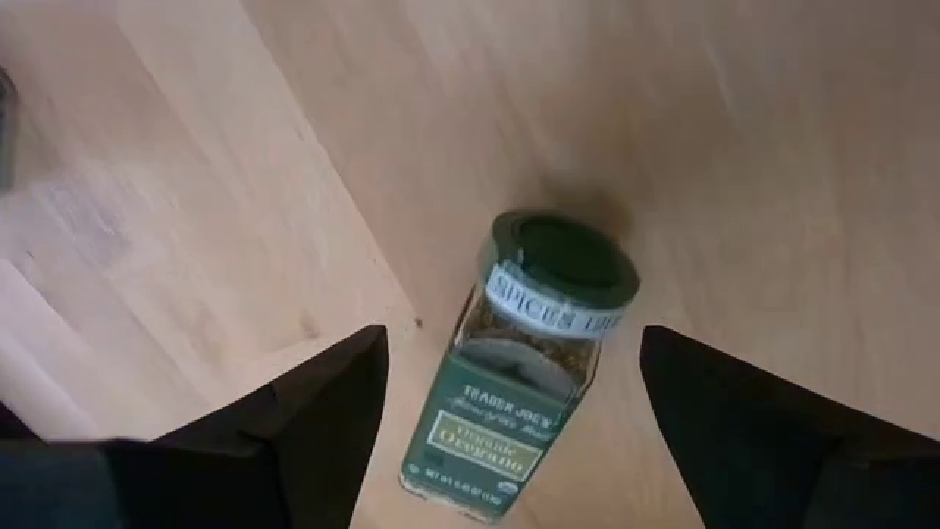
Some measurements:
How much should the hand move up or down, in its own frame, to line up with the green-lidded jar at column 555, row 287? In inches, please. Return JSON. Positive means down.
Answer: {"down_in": -0.5}
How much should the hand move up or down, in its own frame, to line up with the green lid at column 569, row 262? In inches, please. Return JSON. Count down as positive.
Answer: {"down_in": -0.6}
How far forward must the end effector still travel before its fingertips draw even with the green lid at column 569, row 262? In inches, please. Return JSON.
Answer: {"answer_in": 0.9}
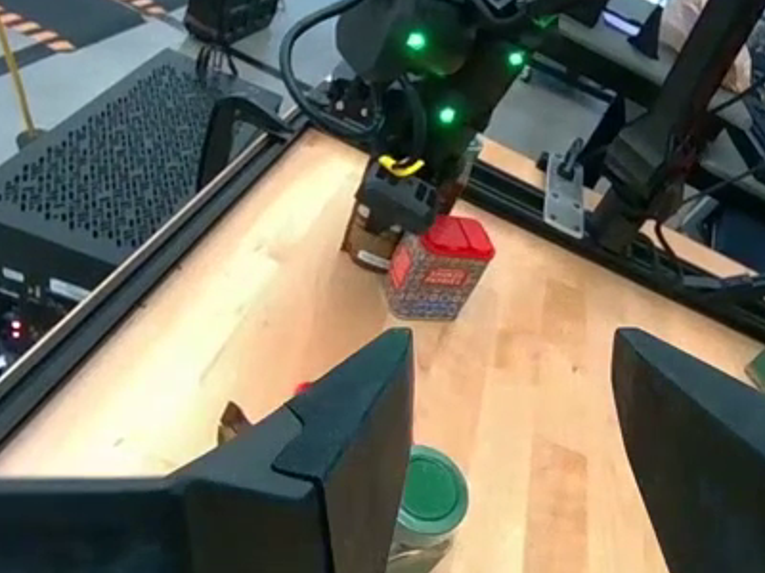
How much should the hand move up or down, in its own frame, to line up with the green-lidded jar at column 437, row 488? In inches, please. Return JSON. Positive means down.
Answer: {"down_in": 5.6}
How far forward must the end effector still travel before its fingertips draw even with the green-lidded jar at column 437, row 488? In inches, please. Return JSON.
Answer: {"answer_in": 5.3}
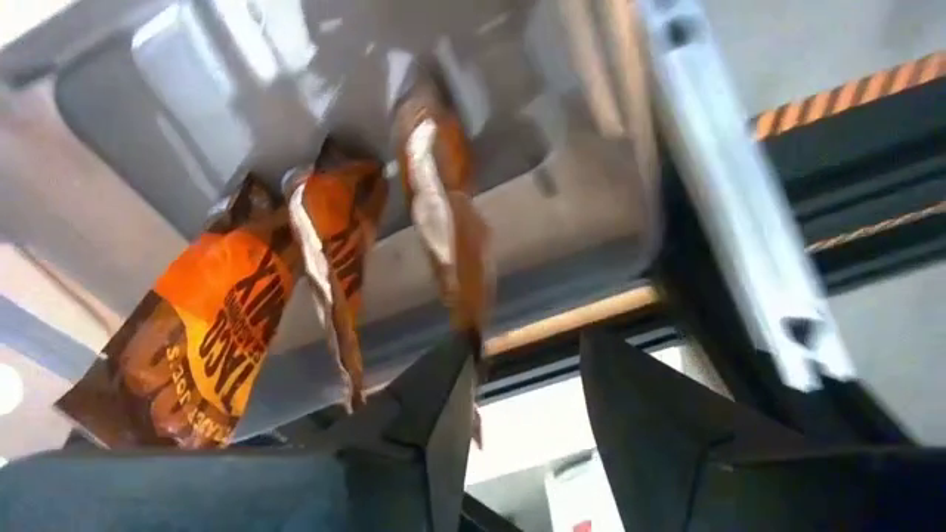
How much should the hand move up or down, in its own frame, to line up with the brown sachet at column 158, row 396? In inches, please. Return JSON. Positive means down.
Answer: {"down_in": 0.8}
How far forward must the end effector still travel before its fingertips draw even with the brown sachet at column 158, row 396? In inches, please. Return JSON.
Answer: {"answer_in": 0.4}
